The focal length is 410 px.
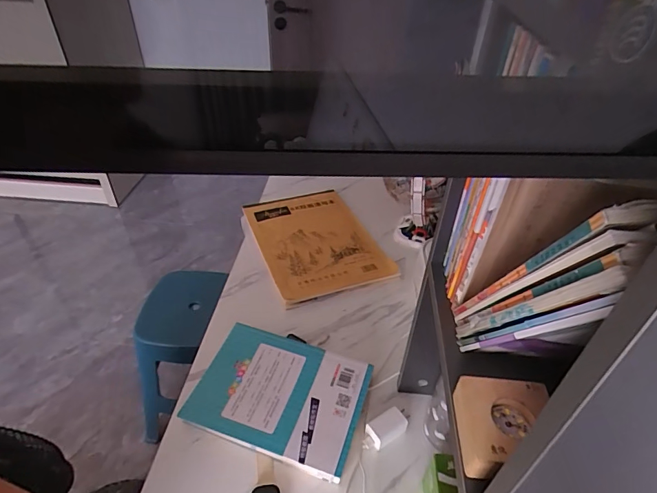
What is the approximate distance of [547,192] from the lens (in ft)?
1.10

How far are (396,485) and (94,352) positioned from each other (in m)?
1.49

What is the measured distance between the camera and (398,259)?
0.94 meters

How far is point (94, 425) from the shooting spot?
4.602 feet

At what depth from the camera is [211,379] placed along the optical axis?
2.150 ft

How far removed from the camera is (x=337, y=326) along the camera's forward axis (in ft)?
2.56

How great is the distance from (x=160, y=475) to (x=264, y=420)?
0.527 feet

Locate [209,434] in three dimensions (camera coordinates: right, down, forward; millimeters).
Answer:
(-178, 282, 614)

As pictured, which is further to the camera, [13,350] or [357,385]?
[13,350]

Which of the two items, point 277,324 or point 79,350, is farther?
point 79,350

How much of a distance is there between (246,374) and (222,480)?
0.498ft

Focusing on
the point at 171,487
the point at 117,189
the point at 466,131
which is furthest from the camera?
the point at 117,189

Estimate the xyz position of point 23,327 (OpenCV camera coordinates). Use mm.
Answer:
(-1333, 354, 1794)

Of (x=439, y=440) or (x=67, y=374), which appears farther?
(x=67, y=374)

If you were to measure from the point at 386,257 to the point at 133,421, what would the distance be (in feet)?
3.61

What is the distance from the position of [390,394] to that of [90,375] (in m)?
1.37

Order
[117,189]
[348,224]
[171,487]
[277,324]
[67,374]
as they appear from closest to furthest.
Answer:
[171,487] → [277,324] → [348,224] → [67,374] → [117,189]

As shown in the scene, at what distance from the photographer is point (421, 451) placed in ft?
1.97

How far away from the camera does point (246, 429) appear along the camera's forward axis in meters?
0.59

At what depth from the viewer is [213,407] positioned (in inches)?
24.17

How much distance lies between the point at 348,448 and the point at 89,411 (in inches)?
49.88

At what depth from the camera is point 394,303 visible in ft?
2.74

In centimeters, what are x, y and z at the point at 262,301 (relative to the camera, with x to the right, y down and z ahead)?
(-13.3, 11.0, 82.3)
